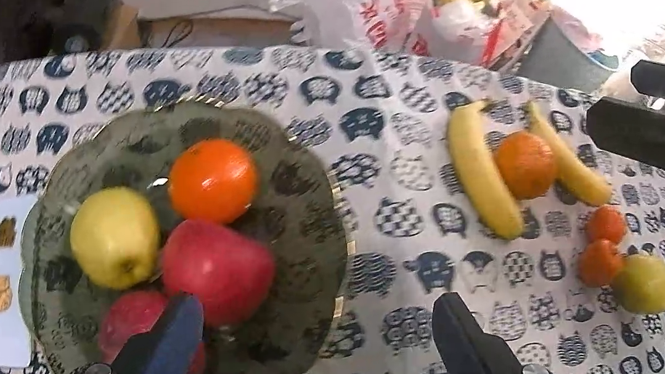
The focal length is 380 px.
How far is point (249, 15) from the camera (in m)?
0.878
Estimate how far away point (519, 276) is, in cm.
30.3
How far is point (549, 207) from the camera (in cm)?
34.9
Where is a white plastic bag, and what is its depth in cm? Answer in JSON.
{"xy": [349, 1], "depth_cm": 66.8}
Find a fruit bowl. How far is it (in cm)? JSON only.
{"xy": [291, 215], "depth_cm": 30.1}
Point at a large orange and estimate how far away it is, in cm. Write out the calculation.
Pixel: (212, 179)
Edges: (169, 173), (257, 187)
Apparent span = √((257 − 169)² + (187 − 173)²) = 89 px
Real span ≈ 6.5 cm
Distance from the camera = focal length × real span ÷ apparent span = 380 × 6.5 ÷ 89 = 27.8 cm
